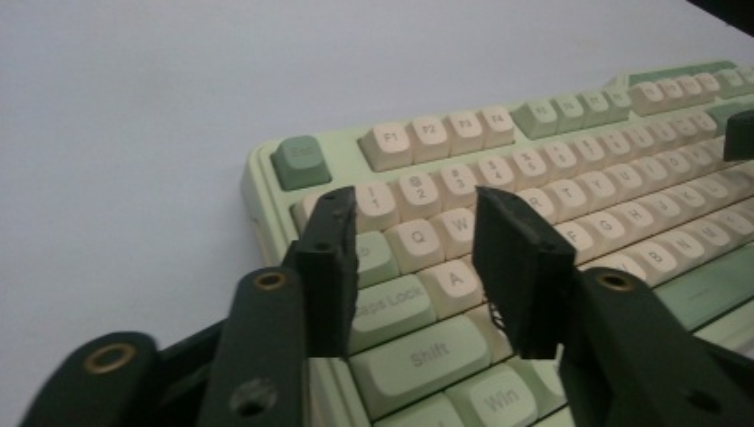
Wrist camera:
Which is further into the scene, the Shift key located at x=404, y=369 or the keyboard located at x=605, y=153? Return JSON.
Answer:
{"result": "keyboard"}
What's the distance to the green space bar located at x=713, y=289 from the camera position? Give it in centimetres. Return JSON.
Answer:
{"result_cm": 14.7}
Check the length of the Shift key located at x=404, y=369. Give it in centimetres. Return JSON.
Answer:
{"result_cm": 3.9}
